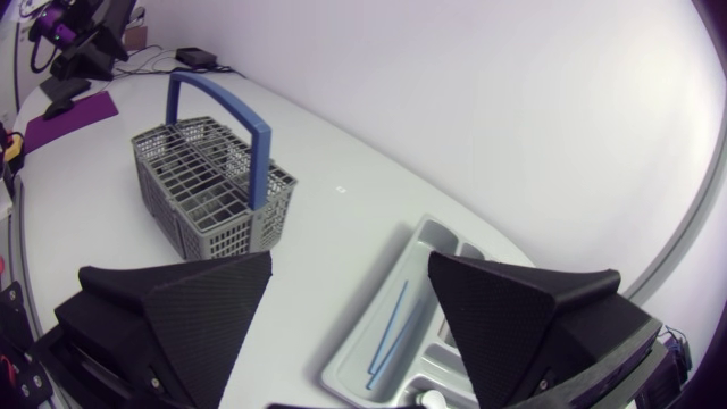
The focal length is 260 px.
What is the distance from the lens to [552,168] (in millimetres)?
541

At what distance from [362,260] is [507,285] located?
14.65 inches

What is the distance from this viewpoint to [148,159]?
0.815 feet

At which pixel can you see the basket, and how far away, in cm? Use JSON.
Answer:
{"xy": [210, 186], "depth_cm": 25.6}

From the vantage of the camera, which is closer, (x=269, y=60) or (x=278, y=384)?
(x=278, y=384)

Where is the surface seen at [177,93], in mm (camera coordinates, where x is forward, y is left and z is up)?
(286, 249, 139)

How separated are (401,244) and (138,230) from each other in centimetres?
46.0

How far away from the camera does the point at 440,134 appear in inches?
26.56

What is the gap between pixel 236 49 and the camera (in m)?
0.906

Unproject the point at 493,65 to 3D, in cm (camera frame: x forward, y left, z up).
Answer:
(52.9, -35.6, 32.1)

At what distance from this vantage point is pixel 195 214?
0.741 ft

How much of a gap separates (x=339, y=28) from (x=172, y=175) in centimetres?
67.2

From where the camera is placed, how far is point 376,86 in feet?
2.321

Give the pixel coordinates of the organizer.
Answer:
(423,241)

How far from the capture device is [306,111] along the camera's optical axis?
82.7 cm

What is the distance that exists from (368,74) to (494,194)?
50.3 cm

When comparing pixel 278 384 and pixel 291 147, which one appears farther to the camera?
pixel 291 147

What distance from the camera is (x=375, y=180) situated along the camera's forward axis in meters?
0.631

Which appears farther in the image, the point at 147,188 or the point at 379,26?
the point at 379,26
